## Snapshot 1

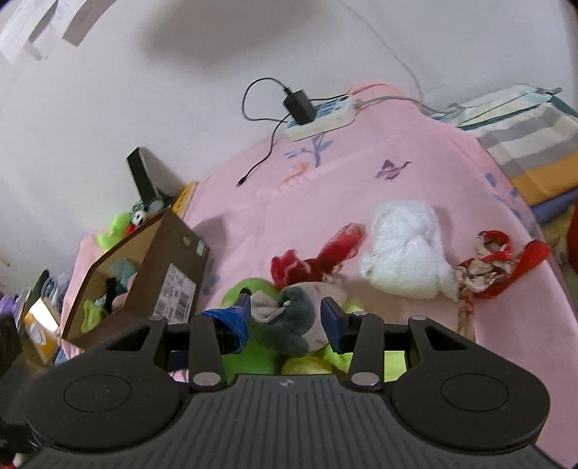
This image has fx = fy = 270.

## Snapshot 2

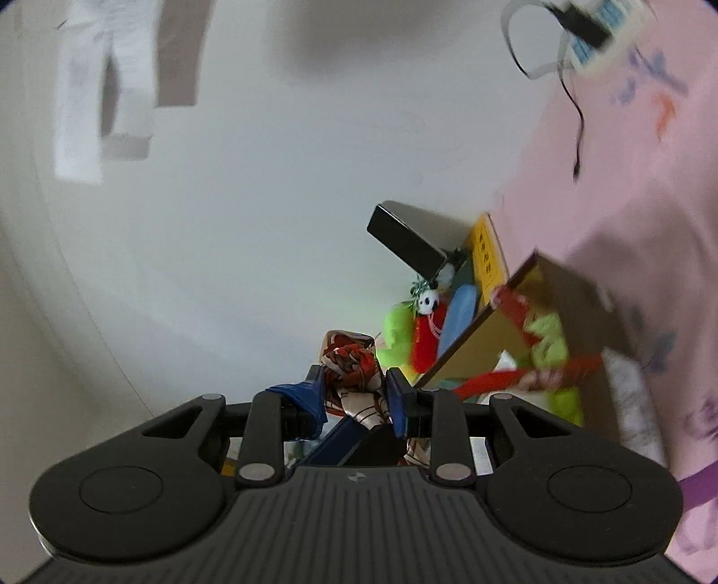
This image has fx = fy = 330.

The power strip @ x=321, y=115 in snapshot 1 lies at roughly 52.0 centimeters from the camera.
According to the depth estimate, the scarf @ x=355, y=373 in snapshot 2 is 14.2 centimeters from the camera.
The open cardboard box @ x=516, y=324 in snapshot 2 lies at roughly 27.0 centimeters from the camera.
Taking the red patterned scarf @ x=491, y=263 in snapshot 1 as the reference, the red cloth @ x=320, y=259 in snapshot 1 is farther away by 14.3 centimeters.
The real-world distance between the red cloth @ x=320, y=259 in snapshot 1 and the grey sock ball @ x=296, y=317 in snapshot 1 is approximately 13.7 centimeters.
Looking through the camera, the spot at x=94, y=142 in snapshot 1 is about 63.2 centimeters away.
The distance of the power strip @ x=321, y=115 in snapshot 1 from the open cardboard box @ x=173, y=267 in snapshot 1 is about 40.9 centimeters.
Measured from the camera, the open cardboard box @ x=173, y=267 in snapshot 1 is 37.8 centimeters away.
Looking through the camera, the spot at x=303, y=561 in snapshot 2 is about 3.6 centimeters away.
